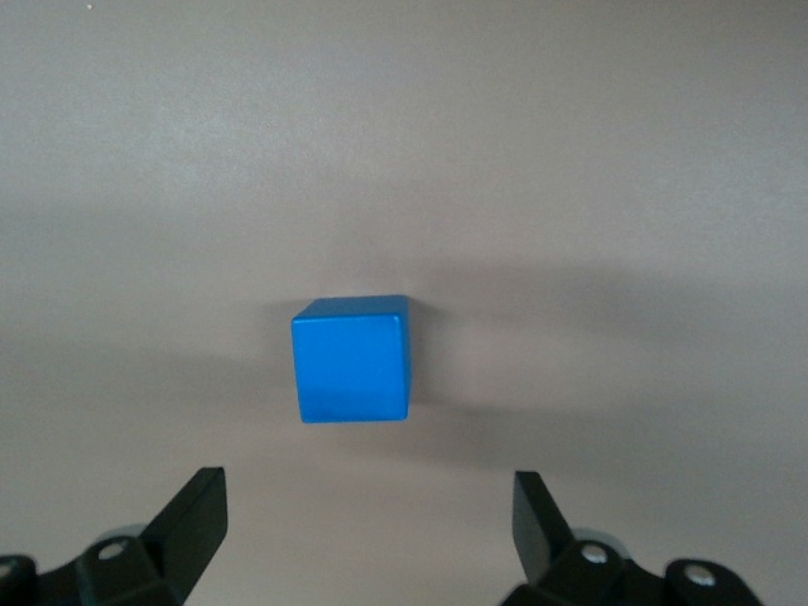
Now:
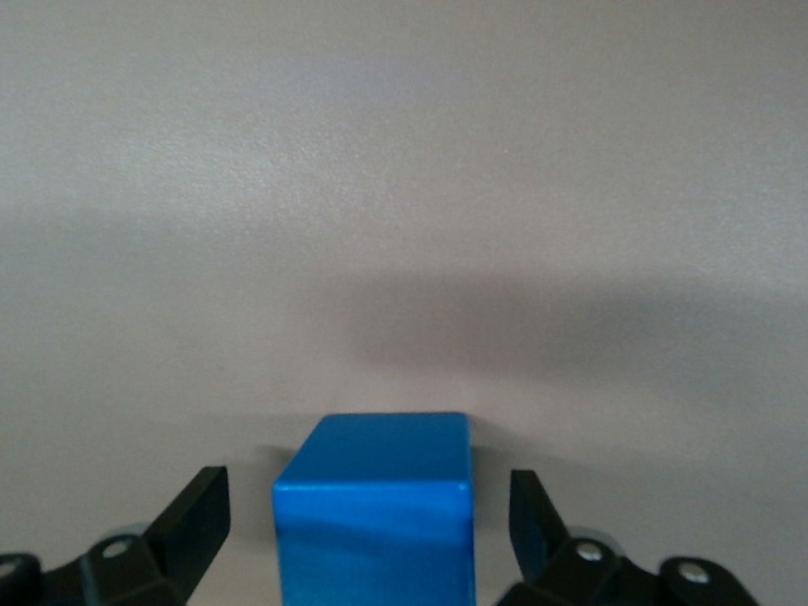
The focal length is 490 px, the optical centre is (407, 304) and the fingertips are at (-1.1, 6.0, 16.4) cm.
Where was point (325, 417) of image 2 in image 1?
[314, 299]
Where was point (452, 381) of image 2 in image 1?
[400, 279]
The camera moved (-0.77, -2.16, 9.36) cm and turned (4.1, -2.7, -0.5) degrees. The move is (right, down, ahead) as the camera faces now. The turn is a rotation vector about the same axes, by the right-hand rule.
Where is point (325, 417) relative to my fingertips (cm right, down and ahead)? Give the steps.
Match in image 1: (314, 299)
Lens distortion: small
Without the rotation = (314, 299) rotated by (-4.1, 2.7, 0.5) degrees = (337, 333)
Disparity in y = 333 - 417 = -84 px
Pixels from centre = 333 - 304 = 29 px
Depth = (focal length * move down - pixels from centre * move ahead) / disparity = (490 * (-2.16) - 29 * 9.36) / (-84) = (-1058.4 - 271.44) / (-84) = -1329.84 / (-84) = 15.8 cm
Right of the camera = (x - centre x) * depth / focal length = (325 - 407) * 15.8 / 490 = -2.6 cm
Down from the camera = (y - centre y) * depth / focal length = (417 - 304) * 15.8 / 490 = 3.6 cm
Offset = (right, down, depth) - fingertips = (-2.6, 3.6, 15.8) - (-1.1, 6.0, 16.4) = (-1.5, -2.4, -0.6) cm
Is that point where the fingertips would close? no
